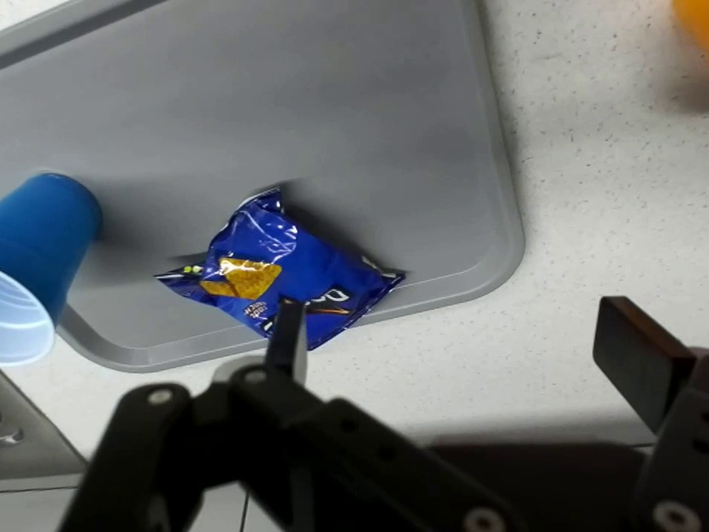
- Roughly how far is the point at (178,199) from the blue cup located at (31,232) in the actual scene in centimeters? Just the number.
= 9.9
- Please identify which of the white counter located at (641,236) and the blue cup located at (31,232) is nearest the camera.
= blue cup
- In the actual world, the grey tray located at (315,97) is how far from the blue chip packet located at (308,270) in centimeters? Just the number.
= 11.9
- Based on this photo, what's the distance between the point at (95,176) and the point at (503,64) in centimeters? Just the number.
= 28.6
